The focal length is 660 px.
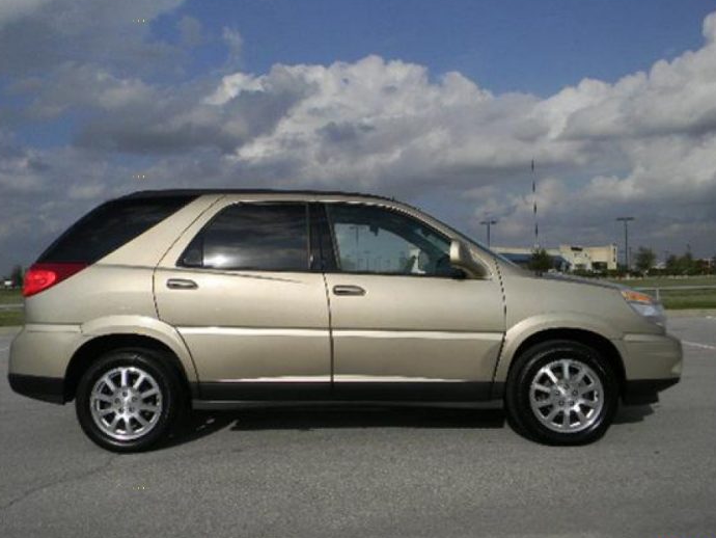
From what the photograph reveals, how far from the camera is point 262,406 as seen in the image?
4804mm

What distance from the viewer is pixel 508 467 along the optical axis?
439cm

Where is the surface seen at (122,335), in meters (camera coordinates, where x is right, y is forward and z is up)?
(-1.71, 4.78, -0.49)

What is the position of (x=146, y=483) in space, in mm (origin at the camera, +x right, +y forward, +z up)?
(-1333, 4124, -1353)

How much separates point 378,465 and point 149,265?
84.6 inches

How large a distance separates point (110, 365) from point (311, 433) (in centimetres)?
164

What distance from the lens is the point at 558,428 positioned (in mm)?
4851

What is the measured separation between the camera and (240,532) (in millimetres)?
3380

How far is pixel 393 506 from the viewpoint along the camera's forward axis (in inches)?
146

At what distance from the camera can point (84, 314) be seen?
4679mm

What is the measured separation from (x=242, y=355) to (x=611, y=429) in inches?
119

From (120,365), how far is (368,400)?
1.80m

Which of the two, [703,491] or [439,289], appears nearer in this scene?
[703,491]

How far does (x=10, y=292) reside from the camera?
7603 cm

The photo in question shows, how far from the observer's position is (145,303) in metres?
4.68

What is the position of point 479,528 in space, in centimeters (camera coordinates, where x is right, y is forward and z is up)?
(63, 342, -134)

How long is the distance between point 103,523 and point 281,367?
162cm

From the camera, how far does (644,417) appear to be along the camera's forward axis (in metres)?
5.81

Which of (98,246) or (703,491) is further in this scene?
(98,246)

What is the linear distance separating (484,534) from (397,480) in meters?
0.90
